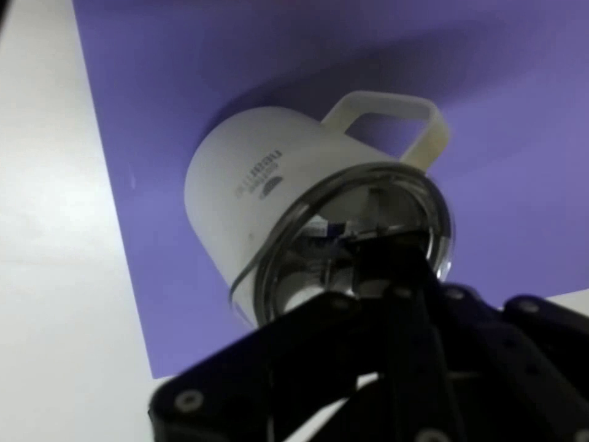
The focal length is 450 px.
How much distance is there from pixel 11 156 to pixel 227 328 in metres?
0.146

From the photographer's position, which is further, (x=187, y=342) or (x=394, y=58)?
(x=187, y=342)

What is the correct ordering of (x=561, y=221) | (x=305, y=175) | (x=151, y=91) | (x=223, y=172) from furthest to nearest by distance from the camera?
1. (x=561, y=221)
2. (x=151, y=91)
3. (x=223, y=172)
4. (x=305, y=175)

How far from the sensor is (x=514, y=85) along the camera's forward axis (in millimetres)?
265

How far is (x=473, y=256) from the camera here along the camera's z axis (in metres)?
0.305

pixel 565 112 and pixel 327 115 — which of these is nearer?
pixel 327 115

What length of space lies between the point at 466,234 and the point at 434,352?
223 mm

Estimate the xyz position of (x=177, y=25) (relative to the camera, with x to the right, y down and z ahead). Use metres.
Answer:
(-0.055, -0.091, 0.215)

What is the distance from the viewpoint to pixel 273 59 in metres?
0.229

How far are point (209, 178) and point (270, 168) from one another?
48mm

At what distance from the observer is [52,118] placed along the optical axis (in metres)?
0.219

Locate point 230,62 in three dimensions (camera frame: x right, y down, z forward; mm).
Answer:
(-31, -79, 226)

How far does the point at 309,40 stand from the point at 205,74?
0.182 ft

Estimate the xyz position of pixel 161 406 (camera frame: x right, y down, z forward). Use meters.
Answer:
(-0.024, 0.034, 0.084)

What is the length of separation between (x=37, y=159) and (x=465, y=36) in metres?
0.231

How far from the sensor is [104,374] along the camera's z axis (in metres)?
0.274

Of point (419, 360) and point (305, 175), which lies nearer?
point (419, 360)

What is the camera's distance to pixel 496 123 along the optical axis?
271 millimetres

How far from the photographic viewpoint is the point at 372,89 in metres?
0.246

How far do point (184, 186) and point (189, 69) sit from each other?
0.194 feet

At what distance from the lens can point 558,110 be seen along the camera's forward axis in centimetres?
27.8

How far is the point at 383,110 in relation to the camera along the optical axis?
0.243 m

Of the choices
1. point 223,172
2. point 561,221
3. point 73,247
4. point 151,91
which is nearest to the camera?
point 223,172
